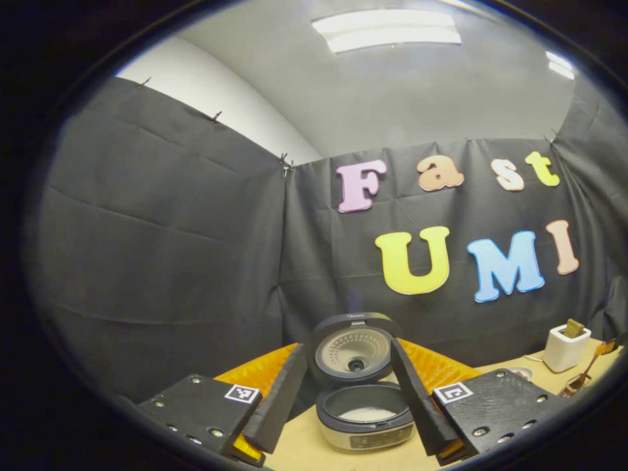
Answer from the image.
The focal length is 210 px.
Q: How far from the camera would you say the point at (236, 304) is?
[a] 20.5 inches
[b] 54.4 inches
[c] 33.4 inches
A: [c] 33.4 inches
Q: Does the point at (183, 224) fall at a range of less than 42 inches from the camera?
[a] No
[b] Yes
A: [b] Yes
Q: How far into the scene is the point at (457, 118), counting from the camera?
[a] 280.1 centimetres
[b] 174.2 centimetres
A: [b] 174.2 centimetres
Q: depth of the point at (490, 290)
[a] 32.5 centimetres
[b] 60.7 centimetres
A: [b] 60.7 centimetres
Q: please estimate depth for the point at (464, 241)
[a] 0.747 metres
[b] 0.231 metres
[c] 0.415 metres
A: [a] 0.747 metres
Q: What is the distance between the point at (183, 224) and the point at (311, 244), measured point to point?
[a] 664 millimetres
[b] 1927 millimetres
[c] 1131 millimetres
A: [a] 664 millimetres
